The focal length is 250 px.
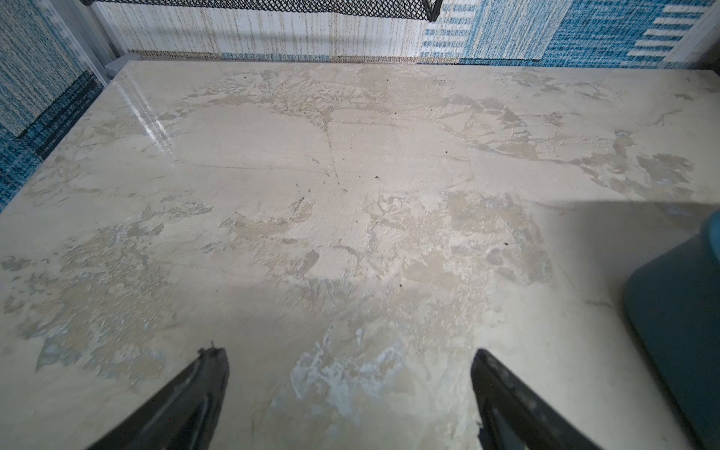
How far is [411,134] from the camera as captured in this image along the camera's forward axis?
0.267m

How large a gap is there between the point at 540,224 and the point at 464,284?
9.2cm

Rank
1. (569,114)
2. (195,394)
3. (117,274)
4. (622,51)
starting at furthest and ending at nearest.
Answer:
(622,51), (569,114), (117,274), (195,394)

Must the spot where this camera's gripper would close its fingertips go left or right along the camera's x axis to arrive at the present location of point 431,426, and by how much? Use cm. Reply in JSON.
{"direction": "right", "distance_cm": 4.4}

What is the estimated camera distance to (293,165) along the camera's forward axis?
0.771 feet

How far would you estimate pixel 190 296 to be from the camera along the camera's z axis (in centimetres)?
16.6

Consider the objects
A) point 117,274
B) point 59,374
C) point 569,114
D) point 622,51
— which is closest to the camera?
point 59,374

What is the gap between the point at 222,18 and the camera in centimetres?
31.6

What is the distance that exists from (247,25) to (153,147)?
7.65 inches

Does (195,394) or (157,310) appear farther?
(157,310)

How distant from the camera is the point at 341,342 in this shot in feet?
0.509

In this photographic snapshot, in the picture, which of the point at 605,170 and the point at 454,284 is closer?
the point at 454,284

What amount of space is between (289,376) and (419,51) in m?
0.402

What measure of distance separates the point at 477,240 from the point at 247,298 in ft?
0.572

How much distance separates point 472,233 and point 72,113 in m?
0.433

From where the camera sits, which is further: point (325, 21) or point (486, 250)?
point (325, 21)

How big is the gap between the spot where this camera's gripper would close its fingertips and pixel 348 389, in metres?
0.062

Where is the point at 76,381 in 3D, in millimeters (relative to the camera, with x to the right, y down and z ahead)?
(-150, 84, 138)

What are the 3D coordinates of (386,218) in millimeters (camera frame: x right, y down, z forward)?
(30, 0, 207)

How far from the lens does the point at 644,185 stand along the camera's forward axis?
24.0 centimetres

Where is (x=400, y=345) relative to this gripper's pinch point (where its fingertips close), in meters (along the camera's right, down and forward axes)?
(0.031, 0.023, 0.061)

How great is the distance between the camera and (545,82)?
34.0cm

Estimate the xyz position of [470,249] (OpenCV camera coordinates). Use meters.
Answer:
(0.093, 0.022, 0.195)

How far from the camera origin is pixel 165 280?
172 mm

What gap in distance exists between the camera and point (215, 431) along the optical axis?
129mm

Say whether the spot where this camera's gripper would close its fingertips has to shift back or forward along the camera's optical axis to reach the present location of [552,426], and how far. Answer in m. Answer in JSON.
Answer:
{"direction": "back", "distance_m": 0.034}

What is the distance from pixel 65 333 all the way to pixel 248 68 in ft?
1.010
